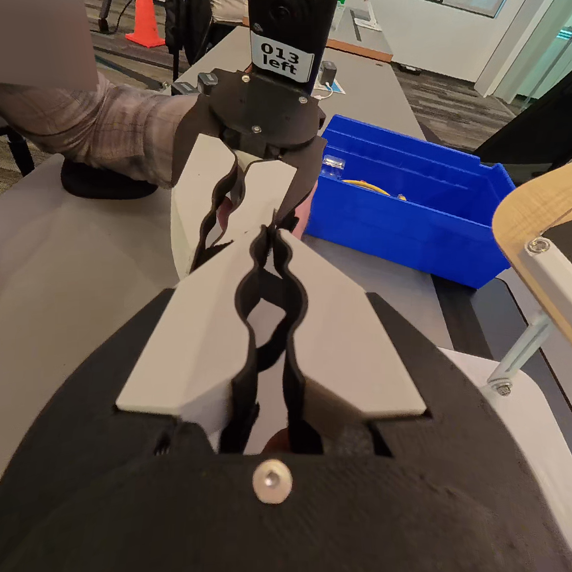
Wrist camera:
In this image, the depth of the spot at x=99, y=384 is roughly 2.7 in.
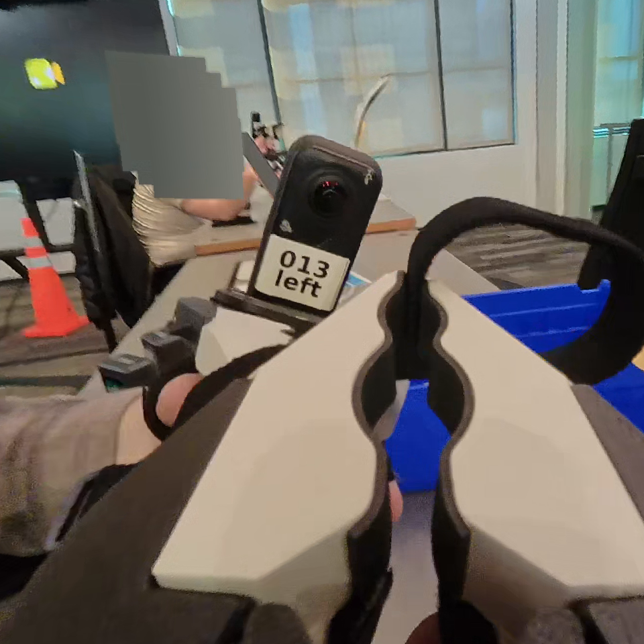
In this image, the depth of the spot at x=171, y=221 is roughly 86.2 in.
